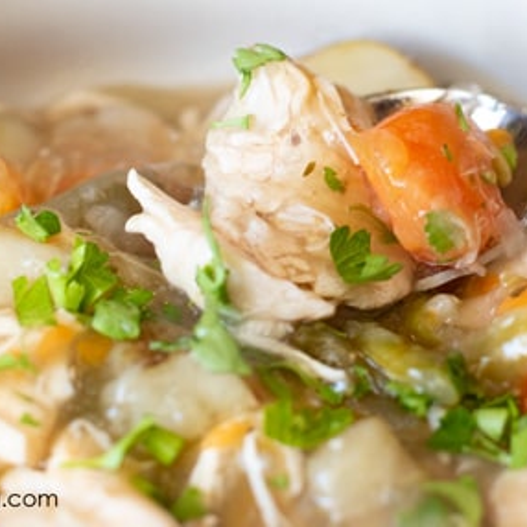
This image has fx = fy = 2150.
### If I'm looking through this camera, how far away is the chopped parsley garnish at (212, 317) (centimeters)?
32.9 centimeters from the camera.

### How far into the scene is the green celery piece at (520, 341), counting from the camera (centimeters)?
33.6 centimeters from the camera.

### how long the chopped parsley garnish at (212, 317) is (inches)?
I'd say 1.0 inches.

